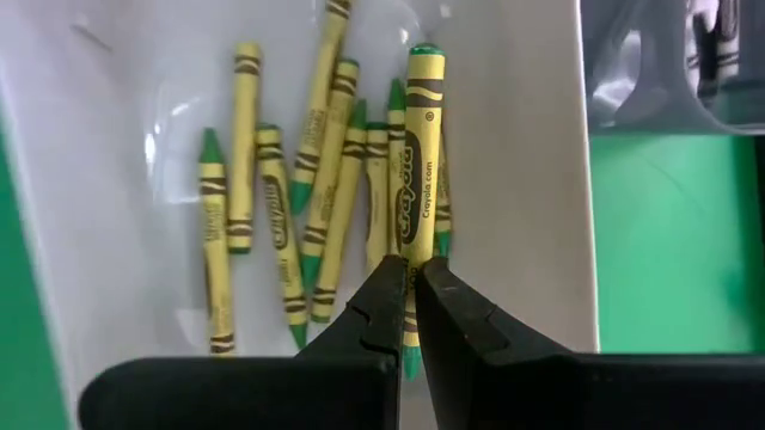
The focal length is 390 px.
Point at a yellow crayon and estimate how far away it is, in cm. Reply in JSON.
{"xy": [248, 49], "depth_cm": 14.5}
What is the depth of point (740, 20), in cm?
19.5
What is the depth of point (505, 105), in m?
0.121
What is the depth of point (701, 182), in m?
0.215
